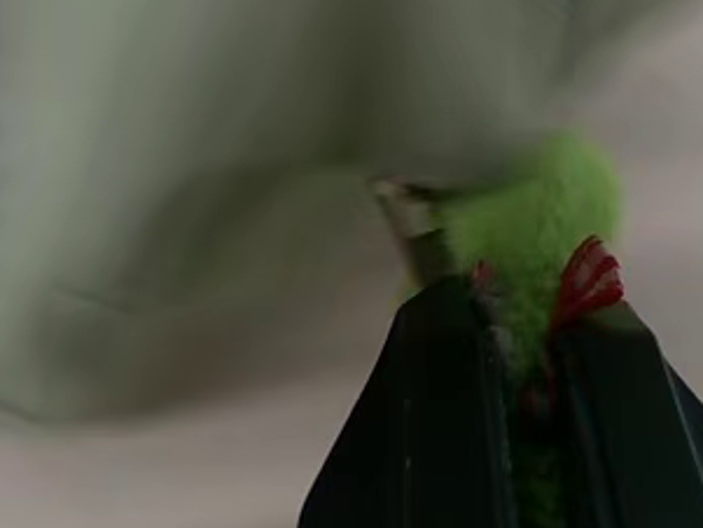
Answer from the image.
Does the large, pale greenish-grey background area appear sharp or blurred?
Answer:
Blurred
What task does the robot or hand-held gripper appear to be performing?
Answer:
Grasping a fuzzy object
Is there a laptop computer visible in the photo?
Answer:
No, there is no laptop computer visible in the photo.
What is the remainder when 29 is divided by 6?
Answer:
The remainder is 5.
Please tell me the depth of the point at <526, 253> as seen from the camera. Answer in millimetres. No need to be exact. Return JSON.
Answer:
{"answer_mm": 81}
